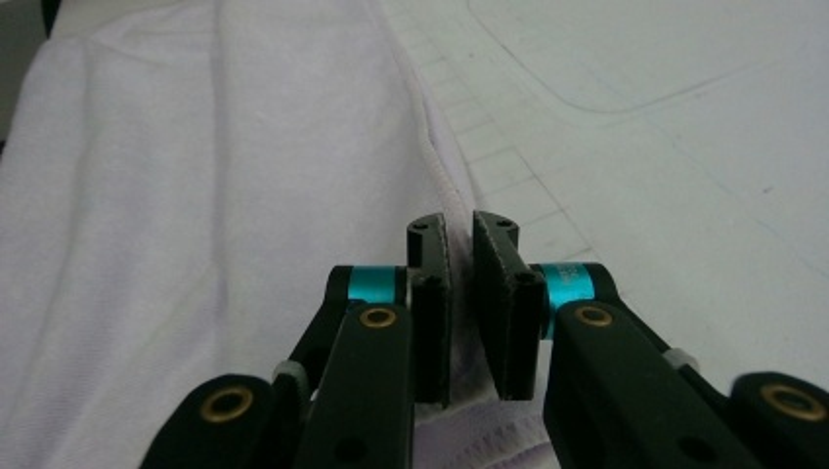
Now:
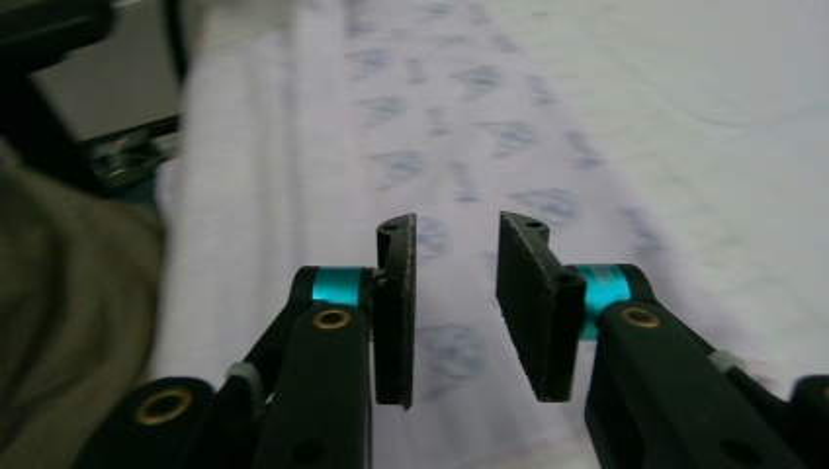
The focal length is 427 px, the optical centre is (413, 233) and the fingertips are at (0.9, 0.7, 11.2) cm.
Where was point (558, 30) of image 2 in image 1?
[442, 7]
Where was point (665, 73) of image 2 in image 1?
[545, 54]
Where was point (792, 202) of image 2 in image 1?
[655, 199]
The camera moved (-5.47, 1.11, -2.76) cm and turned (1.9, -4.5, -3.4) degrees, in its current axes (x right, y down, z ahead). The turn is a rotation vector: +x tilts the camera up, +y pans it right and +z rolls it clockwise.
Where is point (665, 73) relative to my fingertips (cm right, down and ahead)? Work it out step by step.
In image 1: (545, 54)
Lens distortion: small
With the camera's turn undone = (545, 54) rotated by (-1.9, 4.5, 3.4) degrees = (591, 75)
Parallax in x = 591 - 665 = -74 px
Pixels from centre = 591 - 413 = 178 px
Depth = (focal length * move right - pixels from centre * move ahead) / parallax = (427 * (-5.47) - 178 * (-2.76)) / (-74) = (-2335.69 - (-491.28)) / (-74) = -1844.41 / (-74) = 24.9 cm
Right of the camera ≈ 14.8 cm
Down from the camera ≈ -9.5 cm
From the fingertips = (right, down, depth) - fingertips = (14.8, -9.5, 24.9) - (0.9, 0.7, 11.2) = (13.9, -10.2, 13.7) cm
Between the fingers? no
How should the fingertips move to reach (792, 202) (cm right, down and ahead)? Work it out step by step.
In image 1: (655, 199)
Lens distortion: small
With the camera's turn undone = (655, 199) rotated by (-1.9, 4.5, 3.4) degrees = (702, 228)
Parallax in x = 702 - 792 = -90 px
Pixels from centre = 702 - 413 = 289 px
Depth = (focal length * move right - pixels from centre * move ahead) / parallax = (427 * (-5.47) - 289 * (-2.76)) / (-90) = (-2335.69 - (-797.64)) / (-90) = -1538.05 / (-90) = 17.1 cm
Right of the camera ≈ 15.4 cm
Down from the camera ≈ -1.3 cm
From the fingertips = (right, down, depth) - fingertips = (15.4, -1.3, 17.1) - (0.9, 0.7, 11.2) = (14.5, -2.0, 5.9) cm
Between the fingers? no
